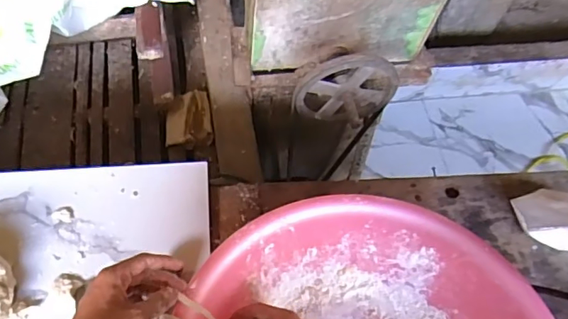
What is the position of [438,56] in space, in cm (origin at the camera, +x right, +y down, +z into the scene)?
(51.6, -34.7, 176.0)

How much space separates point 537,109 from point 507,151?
252 mm

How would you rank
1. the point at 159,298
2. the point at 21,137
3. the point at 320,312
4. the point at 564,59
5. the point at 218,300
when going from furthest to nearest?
the point at 564,59
the point at 21,137
the point at 320,312
the point at 218,300
the point at 159,298

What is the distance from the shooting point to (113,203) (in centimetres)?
69.3

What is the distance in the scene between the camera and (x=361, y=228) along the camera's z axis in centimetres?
62.4

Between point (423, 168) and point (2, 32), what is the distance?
1.327 meters

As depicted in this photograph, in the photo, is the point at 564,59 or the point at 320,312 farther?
the point at 564,59

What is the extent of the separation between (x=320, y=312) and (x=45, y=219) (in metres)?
0.394

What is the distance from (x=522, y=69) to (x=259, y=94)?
122.1 centimetres

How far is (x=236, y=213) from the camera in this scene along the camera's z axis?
0.718 m

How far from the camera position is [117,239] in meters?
0.671

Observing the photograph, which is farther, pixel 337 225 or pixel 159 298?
pixel 337 225

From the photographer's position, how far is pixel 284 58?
1031 millimetres

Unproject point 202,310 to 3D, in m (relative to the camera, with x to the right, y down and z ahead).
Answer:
(-0.090, 0.165, 0.546)

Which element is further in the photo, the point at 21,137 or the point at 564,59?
the point at 564,59

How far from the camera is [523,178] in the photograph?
80.6 centimetres

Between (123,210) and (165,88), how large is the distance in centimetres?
57.3

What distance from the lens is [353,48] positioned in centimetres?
104.0

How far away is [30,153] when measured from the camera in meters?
1.146

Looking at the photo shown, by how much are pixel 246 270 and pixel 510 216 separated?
15.81 inches

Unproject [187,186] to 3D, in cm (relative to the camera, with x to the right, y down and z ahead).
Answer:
(-13.9, 3.8, 71.5)

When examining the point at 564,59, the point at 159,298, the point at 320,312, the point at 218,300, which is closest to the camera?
the point at 159,298

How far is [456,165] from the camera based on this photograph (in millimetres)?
1804
